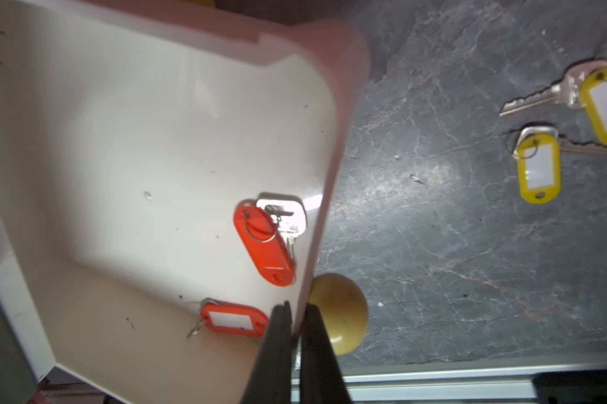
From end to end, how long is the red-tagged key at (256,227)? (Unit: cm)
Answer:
4.7 cm
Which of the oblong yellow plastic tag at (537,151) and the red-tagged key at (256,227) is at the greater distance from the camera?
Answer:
The oblong yellow plastic tag
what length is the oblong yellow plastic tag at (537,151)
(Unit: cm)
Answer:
4.8 cm
